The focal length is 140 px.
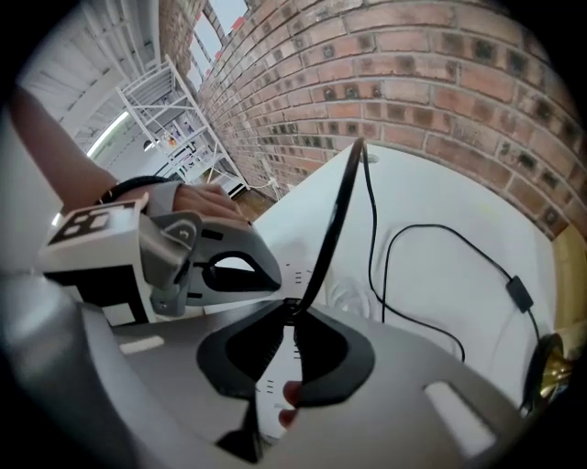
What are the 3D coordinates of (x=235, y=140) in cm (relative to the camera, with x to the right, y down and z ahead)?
(-52.0, -84.6, 108.2)

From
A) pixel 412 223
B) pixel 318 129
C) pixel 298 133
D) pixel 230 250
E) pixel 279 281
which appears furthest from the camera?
pixel 298 133

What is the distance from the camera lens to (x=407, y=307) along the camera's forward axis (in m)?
0.127

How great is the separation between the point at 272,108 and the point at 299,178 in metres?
0.409

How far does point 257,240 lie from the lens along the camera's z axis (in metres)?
0.118

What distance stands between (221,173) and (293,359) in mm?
2736

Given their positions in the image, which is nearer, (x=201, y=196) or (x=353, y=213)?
(x=201, y=196)

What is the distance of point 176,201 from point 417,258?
0.284 meters

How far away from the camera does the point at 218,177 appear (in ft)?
7.321

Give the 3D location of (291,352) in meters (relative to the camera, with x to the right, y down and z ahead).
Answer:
(-0.001, 0.127, 0.120)

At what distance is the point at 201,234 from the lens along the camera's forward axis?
88mm

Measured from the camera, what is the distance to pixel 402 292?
14.0 cm

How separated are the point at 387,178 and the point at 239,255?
1.055 feet

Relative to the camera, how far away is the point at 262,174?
120.6 centimetres

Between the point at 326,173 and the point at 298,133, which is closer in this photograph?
the point at 326,173

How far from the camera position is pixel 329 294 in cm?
15.1

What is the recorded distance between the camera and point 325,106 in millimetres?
358
